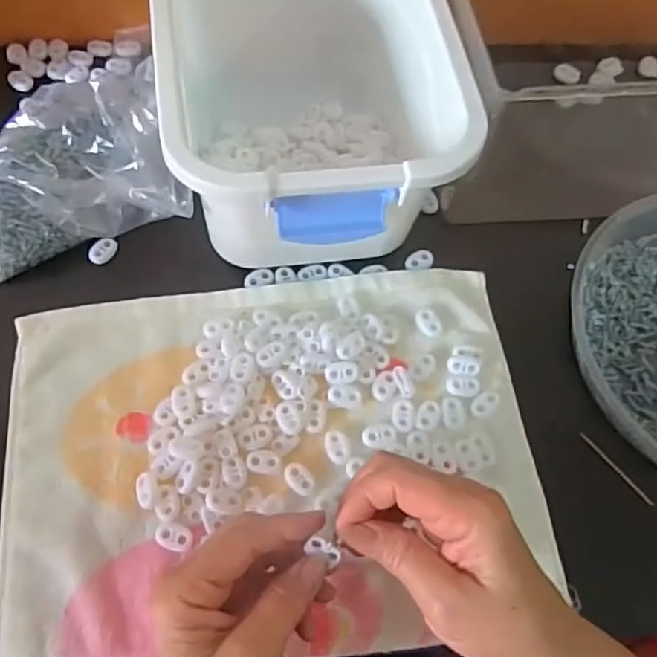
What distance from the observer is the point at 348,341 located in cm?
40.2

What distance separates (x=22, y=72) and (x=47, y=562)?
0.408 m

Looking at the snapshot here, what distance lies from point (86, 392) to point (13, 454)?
5.8 cm

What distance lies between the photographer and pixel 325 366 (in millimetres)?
398

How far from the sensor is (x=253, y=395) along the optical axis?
15.34 inches

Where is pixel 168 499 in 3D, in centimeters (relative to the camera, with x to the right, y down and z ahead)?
(-9.9, 10.5, 35.3)

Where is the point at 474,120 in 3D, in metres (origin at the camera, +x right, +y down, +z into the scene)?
(0.084, -0.121, 0.359)

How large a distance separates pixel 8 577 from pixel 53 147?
29.0 centimetres

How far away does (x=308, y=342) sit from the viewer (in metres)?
0.403

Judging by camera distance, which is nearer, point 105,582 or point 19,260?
point 105,582

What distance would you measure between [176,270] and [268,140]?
131 mm

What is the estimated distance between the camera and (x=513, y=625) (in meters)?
0.259

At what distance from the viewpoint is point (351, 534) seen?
286 millimetres

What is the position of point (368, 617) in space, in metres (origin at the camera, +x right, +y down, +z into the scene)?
(0.022, 0.168, 0.341)

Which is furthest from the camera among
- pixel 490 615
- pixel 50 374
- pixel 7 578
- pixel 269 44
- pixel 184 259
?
pixel 269 44

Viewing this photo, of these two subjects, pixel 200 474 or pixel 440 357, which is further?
pixel 440 357

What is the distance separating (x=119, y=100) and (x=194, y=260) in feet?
0.394

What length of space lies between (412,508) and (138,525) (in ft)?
0.564

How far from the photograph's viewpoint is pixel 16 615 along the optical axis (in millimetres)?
320

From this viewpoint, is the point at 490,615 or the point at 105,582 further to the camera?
the point at 105,582

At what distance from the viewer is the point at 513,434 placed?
0.398 metres

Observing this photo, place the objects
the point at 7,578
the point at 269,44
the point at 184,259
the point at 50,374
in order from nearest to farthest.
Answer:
1. the point at 7,578
2. the point at 50,374
3. the point at 184,259
4. the point at 269,44

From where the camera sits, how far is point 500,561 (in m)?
0.264
